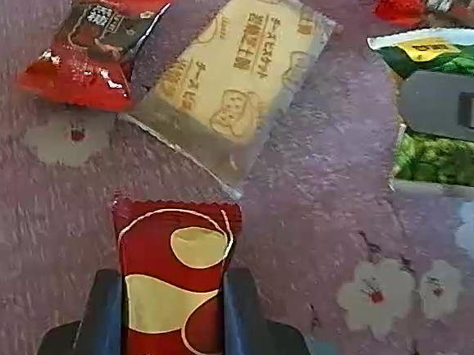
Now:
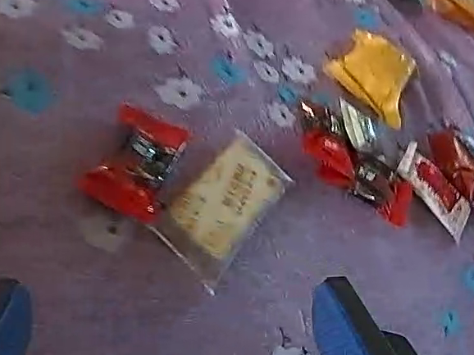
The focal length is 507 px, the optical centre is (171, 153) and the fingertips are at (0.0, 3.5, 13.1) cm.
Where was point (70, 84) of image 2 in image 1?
out of view
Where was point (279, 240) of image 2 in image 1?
[338, 107]
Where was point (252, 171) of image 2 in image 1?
[273, 20]
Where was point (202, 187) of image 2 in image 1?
[198, 50]
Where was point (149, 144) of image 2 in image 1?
[114, 13]
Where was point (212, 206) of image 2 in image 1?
[218, 72]
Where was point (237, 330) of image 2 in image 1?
[289, 248]
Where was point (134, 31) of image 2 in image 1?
out of view
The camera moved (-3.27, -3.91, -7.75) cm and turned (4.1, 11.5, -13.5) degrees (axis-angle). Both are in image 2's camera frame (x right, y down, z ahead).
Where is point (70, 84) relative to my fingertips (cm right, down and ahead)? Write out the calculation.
In image 1: out of view, so can't triangulate
Depth ≈ 26.1 cm
Right of the camera = (x - centre x) · depth / focal length = (70 - 171) · 26.1 / 507 = -5.2 cm
Down from the camera = (y - centre y) · depth / focal length = (84 - 153) · 26.1 / 507 = -3.6 cm
Offset = (right, down, depth) - fingertips = (-5.2, -3.6, 26.1) - (0.0, 3.5, 13.1) = (-5.2, -7.1, 13.0) cm
Would the fingertips close on that exact spot? no
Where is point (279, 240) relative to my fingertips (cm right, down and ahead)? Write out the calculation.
In image 1: (338, 107)
Lens distortion: small
With the camera's turn undone = (338, 107) rotated by (-4.1, -11.5, 13.5) degrees = (233, 171)
Shift in y = 171 - 240 = -69 px
Pixels from centre = 171 - 153 = 18 px
Depth = (focal length · move down - pixels from centre · move ahead) / shift = (507 · (-3.91) - 18 · (-7.75)) / (-69) = (-1982.37 - (-139.5)) / (-69) = -1842.87 / (-69) = 26.7 cm
Right of the camera ≈ 5.9 cm
Down from the camera ≈ 4.7 cm
Offset = (right, down, depth) - fingertips = (5.9, 4.7, 26.7) - (0.0, 3.5, 13.1) = (5.9, 1.2, 13.6) cm
Would the fingertips close on that exact spot? no
